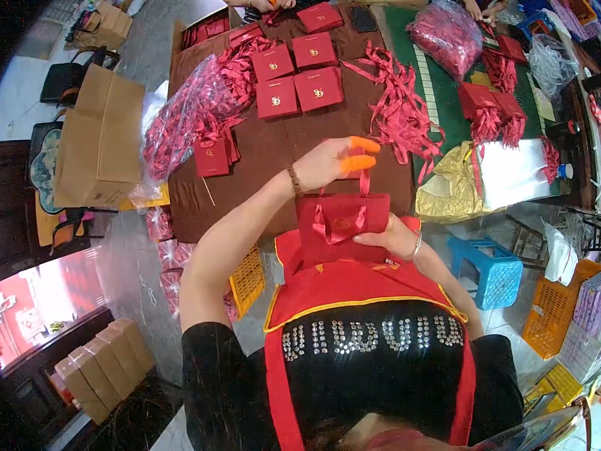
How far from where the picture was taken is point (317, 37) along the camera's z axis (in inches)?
26.10

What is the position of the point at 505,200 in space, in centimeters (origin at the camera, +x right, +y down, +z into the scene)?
(82.6, -10.6, 66.2)

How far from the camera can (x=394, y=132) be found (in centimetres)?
71.8

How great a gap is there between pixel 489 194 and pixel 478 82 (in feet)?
1.609

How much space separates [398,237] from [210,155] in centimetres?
74.0

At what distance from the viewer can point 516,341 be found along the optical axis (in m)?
1.202

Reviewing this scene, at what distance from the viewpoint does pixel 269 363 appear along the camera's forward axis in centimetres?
19.1

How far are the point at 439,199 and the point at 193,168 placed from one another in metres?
0.974

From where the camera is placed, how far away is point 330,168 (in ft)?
0.956

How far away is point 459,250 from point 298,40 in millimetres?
1335

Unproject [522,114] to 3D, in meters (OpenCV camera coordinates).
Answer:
(0.864, -0.459, 0.510)

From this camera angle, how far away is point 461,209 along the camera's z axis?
0.722 metres

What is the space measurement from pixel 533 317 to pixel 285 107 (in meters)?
2.347

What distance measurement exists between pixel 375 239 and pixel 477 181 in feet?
2.216

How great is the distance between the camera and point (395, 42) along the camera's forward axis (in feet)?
2.112

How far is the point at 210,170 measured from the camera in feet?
2.722

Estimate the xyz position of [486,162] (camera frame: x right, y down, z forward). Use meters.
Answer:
(0.708, -0.250, 0.652)

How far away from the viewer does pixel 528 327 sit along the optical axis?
1121 mm
